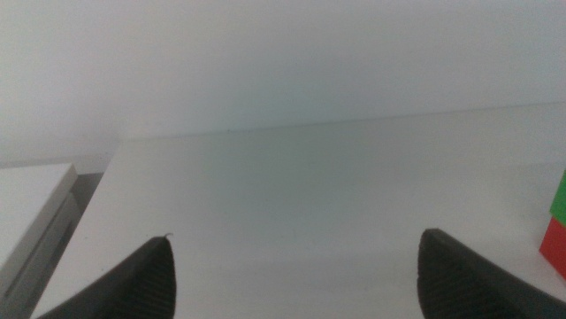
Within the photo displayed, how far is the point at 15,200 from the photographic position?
20.26 inches

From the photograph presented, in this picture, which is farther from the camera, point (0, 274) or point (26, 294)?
point (26, 294)

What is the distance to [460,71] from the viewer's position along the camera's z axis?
24.49 inches

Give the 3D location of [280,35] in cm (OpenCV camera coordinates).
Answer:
(-0.2, -17.5, 56.5)

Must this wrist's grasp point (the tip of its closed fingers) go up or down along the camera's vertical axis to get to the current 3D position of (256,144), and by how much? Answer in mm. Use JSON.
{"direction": "up", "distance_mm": 54}

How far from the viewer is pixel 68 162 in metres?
0.647

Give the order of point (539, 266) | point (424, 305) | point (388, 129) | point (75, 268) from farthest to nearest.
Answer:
point (388, 129) > point (75, 268) > point (539, 266) > point (424, 305)

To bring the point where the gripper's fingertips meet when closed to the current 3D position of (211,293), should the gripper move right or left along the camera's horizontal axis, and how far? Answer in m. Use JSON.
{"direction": "left", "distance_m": 0.069}

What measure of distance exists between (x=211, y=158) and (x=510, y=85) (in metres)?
0.485

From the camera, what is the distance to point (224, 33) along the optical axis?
55.6 cm

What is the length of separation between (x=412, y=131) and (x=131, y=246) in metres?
0.425

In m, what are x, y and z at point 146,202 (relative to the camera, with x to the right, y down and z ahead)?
(-0.167, 0.052, 0.493)

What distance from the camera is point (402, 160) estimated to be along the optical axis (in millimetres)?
543

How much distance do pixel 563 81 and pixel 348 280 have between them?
0.537 metres

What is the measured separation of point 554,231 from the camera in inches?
13.81

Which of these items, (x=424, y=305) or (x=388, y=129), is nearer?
(x=424, y=305)

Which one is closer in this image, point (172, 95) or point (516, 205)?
point (516, 205)

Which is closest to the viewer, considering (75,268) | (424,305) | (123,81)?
(424,305)

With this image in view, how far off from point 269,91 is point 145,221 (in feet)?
0.875

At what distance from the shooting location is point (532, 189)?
474 millimetres

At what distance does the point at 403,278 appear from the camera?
0.372m

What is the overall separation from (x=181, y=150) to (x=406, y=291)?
0.380 metres

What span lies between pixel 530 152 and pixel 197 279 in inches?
18.17

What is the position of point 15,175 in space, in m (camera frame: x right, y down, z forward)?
(-0.377, 0.021, 0.568)

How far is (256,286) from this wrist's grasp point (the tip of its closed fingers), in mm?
269

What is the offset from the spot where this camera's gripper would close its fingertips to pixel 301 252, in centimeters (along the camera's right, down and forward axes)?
(1.5, 6.3, 28.8)

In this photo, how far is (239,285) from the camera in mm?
375
